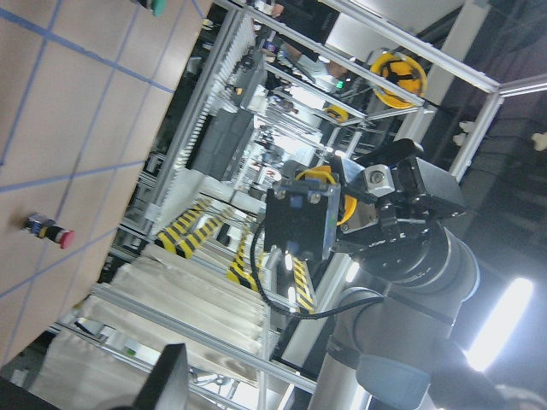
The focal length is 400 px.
What's the z-distance of the spot at (284, 238) from the camera (mm)?
Its depth is about 294mm.
the depth at the spot at (344, 345) (mm)?
Depth: 449mm.
dist the spot at (23, 237) to the spot at (385, 217) (mm)?
Roughly 612mm.
Less than 300mm between the lens and the spot at (23, 237)? Yes or no?
No
What depth would a depth sensor at the camera report for the spot at (373, 312) (mm)?
Close to 417mm.
closer to camera: the spot at (94, 22) or the spot at (12, 351)?
The spot at (94, 22) is closer.
The spot at (94, 22) and the spot at (373, 312): distance (mm)?
Just about 526mm.
Is the gap between the camera and the spot at (385, 217) smaller than 580mm? Yes or no?
Yes
